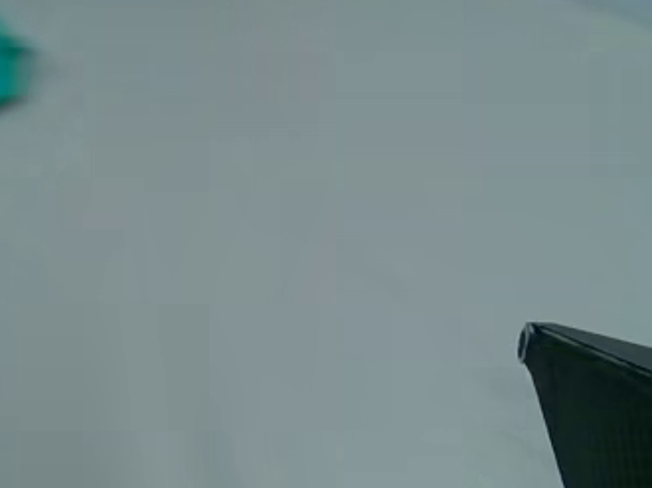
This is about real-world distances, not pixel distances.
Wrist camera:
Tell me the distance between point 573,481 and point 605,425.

0.011 meters

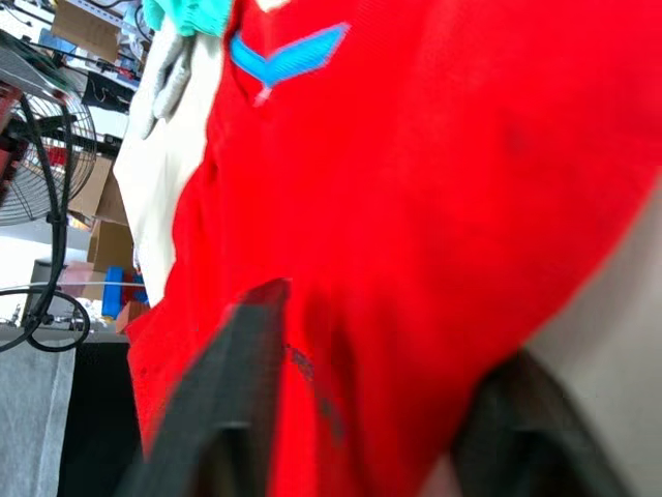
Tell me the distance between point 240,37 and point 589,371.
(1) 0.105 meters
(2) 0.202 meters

2

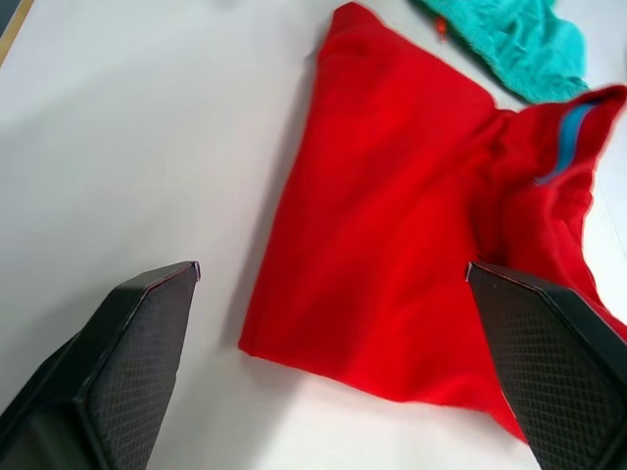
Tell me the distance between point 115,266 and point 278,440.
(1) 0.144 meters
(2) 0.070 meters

2

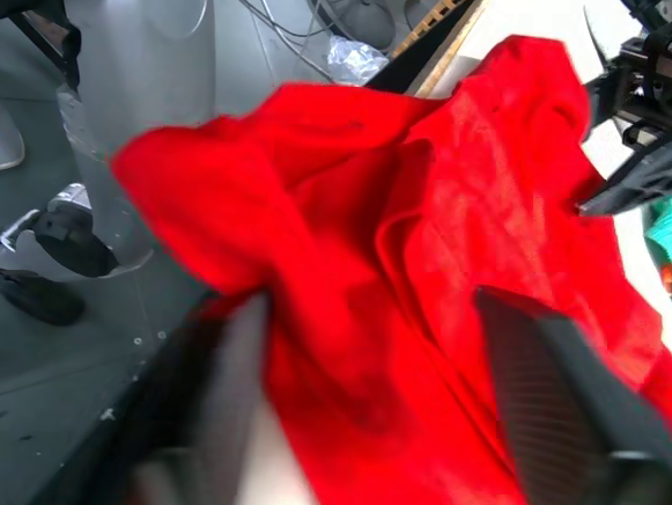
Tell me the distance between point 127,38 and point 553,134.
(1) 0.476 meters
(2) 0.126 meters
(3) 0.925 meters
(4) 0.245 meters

4

